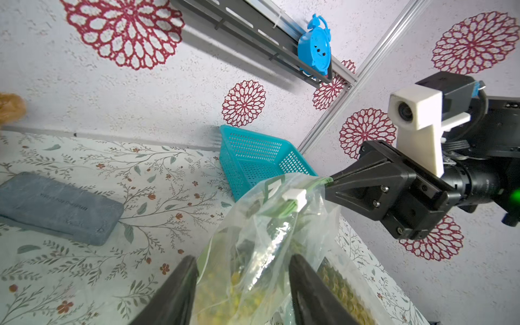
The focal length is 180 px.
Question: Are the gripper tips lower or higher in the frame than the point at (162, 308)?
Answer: Higher.

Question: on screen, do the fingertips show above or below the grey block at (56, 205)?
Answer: Below.

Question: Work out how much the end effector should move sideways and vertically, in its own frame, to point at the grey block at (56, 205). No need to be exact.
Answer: 30 cm to the left / 10 cm down.

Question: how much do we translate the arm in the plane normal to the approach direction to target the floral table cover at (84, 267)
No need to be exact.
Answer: 24 cm to the left / 17 cm down.

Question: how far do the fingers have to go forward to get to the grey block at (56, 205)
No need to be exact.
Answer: Around 16 cm.

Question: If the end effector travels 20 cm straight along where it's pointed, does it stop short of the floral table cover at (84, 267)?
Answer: No.

